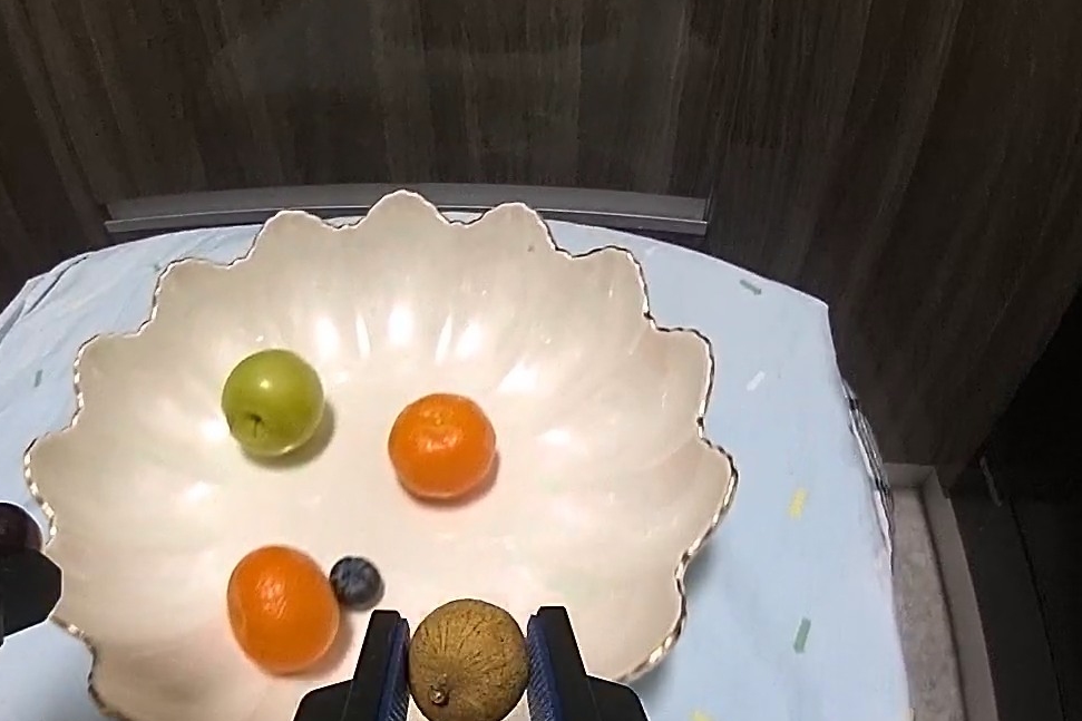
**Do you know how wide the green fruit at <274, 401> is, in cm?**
Approx. 4.7 centimetres.

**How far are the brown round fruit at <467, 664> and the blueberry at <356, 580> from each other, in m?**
Approx. 0.168 metres.

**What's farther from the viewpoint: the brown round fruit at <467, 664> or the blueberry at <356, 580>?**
The blueberry.

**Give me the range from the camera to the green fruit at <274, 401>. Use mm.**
Approx. 295 millimetres.

